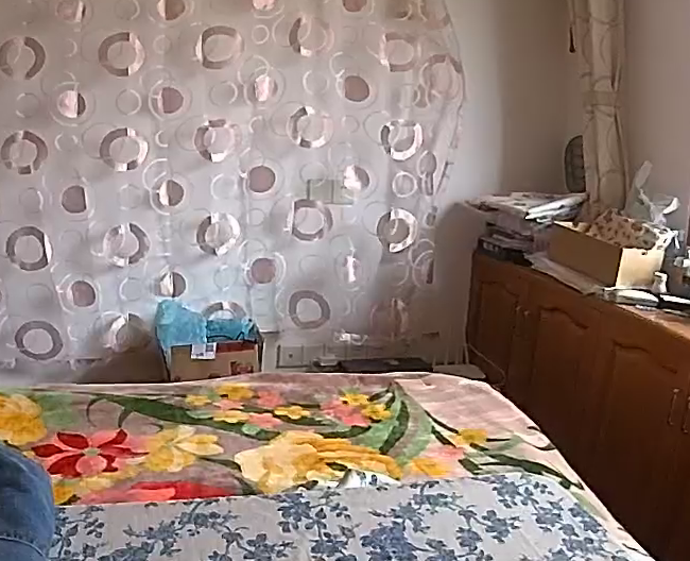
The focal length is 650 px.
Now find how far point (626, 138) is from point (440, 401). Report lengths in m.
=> approximately 1.26 metres
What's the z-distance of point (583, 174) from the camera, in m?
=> approximately 2.28 metres
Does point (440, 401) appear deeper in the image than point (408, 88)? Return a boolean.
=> false
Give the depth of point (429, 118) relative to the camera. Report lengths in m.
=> approximately 2.25 metres
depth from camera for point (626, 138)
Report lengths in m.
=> approximately 2.11 metres
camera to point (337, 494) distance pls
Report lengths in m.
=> approximately 0.60 metres
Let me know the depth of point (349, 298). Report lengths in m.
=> approximately 2.27 metres
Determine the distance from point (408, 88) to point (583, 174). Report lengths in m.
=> approximately 0.69 metres
